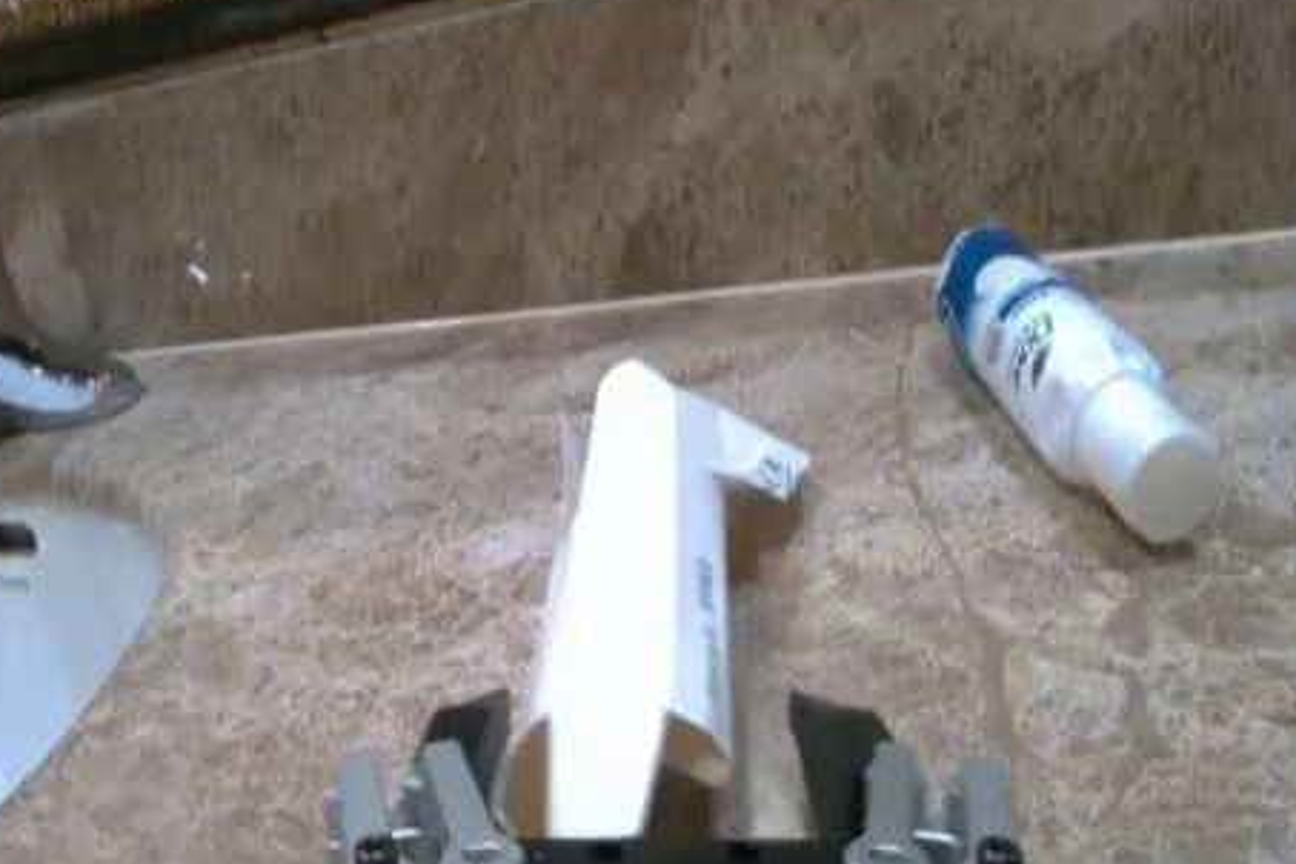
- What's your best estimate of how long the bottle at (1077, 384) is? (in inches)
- Somewhere around 4.9 in.
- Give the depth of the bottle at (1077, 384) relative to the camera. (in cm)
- 27.8 cm, roughly.
